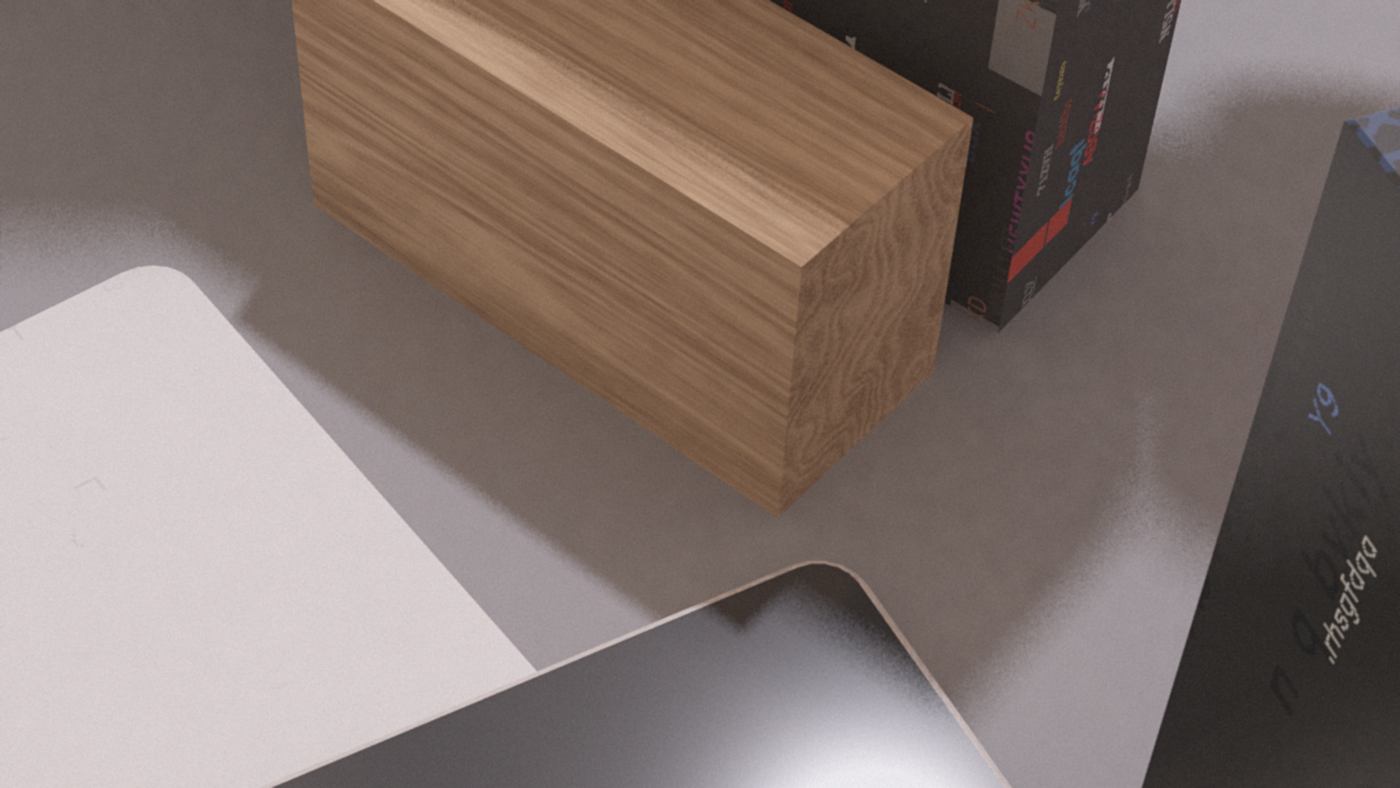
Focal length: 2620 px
is the surface at column 288, row 34 behind the block at column 654, row 205 depth-wise
(A) No
(B) Yes
(B) Yes
how far apart the surface at column 421, row 23 and the block at column 654, row 205
(A) 19.9 centimeters
(B) 6.3 centimeters
(C) 11.2 centimeters
(B) 6.3 centimeters
how far is it the surface at column 561, row 26 to the surface at column 288, row 34
(A) 18.7 centimeters
(B) 27.2 centimeters
(C) 12.8 centimeters
(D) 8.8 centimeters
(C) 12.8 centimeters
How far into the scene is the surface at column 935, row 20, counting from the camera?
(A) 52.2 centimeters
(B) 75.6 centimeters
(A) 52.2 centimeters
In the actual world, the surface at column 1216, row 498 is how far from the surface at column 829, row 276?
(A) 10.7 centimeters
(B) 6.3 centimeters
(A) 10.7 centimeters
How much distance separates the camera from the surface at column 1216, row 498?
(A) 54.2 centimeters
(B) 116.3 centimeters
(A) 54.2 centimeters
Now find how far the surface at column 1150, row 157 is from the surface at column 935, row 20.
(A) 7.3 centimeters
(B) 10.5 centimeters
(B) 10.5 centimeters
How far away does the surface at column 1150, row 157 sit from the point where this was shot?
(A) 124.7 centimeters
(B) 60.7 centimeters
(B) 60.7 centimeters
